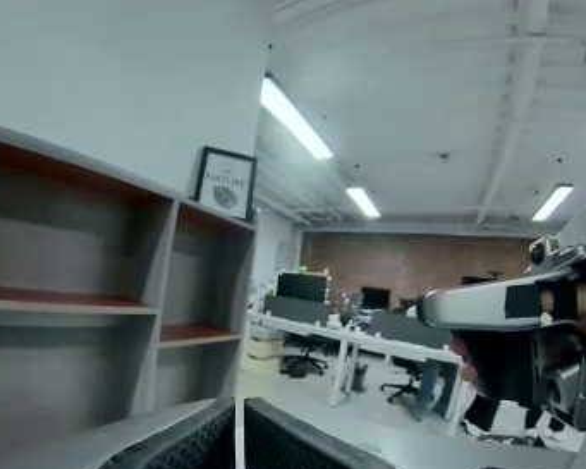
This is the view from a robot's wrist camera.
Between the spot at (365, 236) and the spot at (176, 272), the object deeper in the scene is the spot at (365, 236).
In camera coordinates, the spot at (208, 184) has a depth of sixty-four centimetres.
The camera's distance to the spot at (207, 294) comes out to sixty-seven centimetres.
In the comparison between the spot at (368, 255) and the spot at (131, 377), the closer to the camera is the spot at (131, 377).
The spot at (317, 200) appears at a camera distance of five hundred eight centimetres.
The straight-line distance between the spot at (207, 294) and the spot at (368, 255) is five hundred sixteen centimetres.
